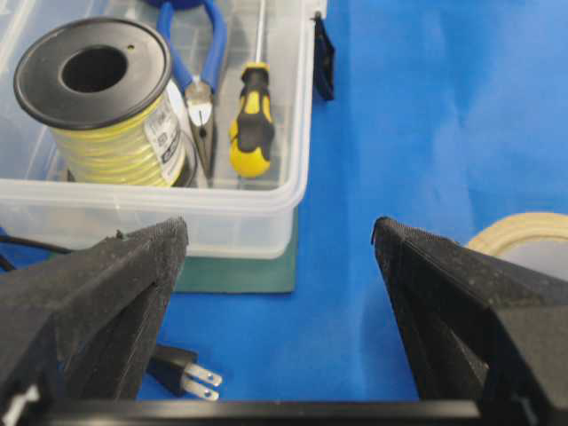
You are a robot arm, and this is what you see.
Depth of the surface at <84, 141> from the viewer?
0.287 meters.
Report the depth value at the surface at <234, 331>.
0.316 meters.
Depth ordering question: the surface at <156, 71> in front of the surface at <215, 82> relative to the camera?
Yes.
Depth to the surface at <445, 21>, please.
0.449 meters.
